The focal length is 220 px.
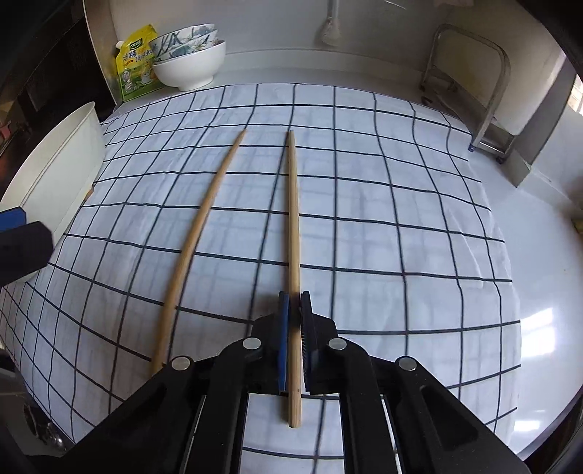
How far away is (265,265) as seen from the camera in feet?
0.458

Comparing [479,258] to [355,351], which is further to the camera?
[479,258]

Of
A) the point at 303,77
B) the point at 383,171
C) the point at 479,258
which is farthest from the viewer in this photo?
the point at 303,77

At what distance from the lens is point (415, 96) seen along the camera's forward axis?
0.286m

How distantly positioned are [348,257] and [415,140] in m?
0.177

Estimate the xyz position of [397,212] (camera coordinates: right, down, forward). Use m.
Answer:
(0.081, -0.028, 0.157)

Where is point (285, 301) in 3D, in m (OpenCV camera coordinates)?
(-0.004, 0.026, 0.110)

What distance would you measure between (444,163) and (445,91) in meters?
0.264

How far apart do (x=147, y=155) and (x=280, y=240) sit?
195 millimetres

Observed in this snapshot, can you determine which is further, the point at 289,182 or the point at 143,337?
the point at 289,182

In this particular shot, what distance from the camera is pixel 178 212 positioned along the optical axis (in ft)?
0.527

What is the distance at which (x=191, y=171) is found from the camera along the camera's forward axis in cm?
18.2

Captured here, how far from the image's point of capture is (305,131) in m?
0.207

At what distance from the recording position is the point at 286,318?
0.097 metres

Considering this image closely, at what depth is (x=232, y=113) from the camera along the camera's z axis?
0.742 ft

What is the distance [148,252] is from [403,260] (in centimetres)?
18.4

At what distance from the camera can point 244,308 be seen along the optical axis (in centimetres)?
12.7

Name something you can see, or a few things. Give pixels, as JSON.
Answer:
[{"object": "basin", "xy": [54, 175]}]
